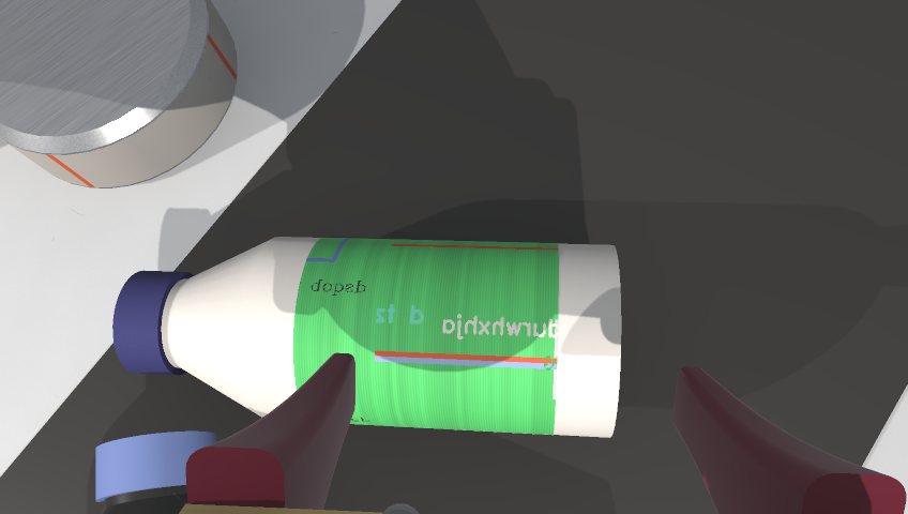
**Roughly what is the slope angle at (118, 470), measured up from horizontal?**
12 degrees.

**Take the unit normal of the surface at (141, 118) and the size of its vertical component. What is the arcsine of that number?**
44 degrees.

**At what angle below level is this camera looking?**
70 degrees.

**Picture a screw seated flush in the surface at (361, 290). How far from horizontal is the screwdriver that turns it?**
82 degrees.

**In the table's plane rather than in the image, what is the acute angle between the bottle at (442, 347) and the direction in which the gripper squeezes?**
1 degree.

